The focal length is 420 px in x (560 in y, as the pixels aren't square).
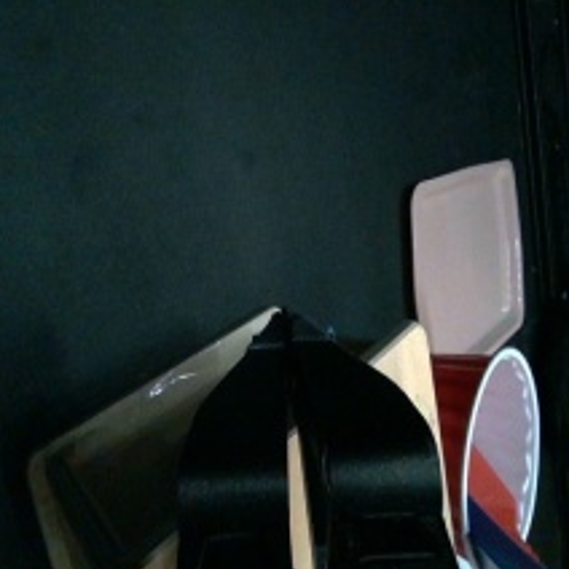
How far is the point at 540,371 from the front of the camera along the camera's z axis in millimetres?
525

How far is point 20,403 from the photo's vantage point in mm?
174

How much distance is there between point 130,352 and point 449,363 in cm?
19.0

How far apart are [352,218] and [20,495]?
22.9cm

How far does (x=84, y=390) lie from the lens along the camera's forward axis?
0.623ft

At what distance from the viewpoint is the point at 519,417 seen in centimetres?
28.6

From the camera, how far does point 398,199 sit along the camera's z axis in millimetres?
337

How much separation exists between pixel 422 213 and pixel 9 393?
302 millimetres

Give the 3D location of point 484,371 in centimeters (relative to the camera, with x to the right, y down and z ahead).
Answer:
(11.6, 3.8, 24.7)

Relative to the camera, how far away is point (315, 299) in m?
0.280

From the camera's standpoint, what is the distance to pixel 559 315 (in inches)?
20.55

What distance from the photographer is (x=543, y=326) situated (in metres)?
0.527

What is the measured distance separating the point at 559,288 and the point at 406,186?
31.7 cm

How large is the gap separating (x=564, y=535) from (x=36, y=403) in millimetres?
655

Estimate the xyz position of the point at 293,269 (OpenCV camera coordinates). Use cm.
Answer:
(0.6, -0.7, 26.8)

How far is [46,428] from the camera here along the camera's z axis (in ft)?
0.595

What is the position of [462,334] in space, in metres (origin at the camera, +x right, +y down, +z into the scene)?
(0.166, 0.035, 0.396)
